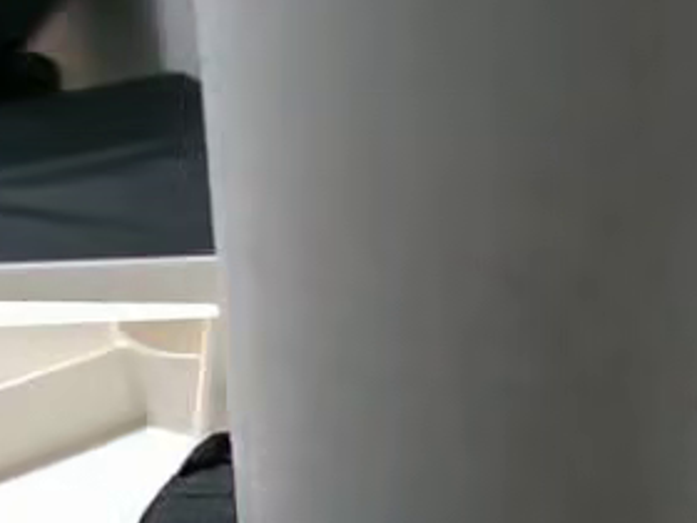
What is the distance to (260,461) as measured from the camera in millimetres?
60

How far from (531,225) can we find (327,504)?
0.064 ft

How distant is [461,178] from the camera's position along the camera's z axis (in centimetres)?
5.2

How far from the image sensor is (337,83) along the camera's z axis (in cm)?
5.3

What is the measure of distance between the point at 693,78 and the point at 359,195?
18mm

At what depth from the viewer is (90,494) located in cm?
32.6

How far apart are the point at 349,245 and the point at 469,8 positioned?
0.043ft

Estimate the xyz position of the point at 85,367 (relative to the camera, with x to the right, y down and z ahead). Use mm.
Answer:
(-95, 38, 358)

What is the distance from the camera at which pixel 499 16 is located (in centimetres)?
5.2

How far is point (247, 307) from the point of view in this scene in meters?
0.058

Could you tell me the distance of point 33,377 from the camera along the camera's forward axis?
0.349 m

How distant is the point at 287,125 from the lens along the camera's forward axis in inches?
2.13

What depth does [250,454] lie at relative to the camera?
61 mm

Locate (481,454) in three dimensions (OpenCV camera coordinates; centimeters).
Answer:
(0.7, 1.0, 5.3)

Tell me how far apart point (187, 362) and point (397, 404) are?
320 millimetres

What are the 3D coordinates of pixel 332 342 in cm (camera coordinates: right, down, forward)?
(-0.1, 0.4, 5.5)
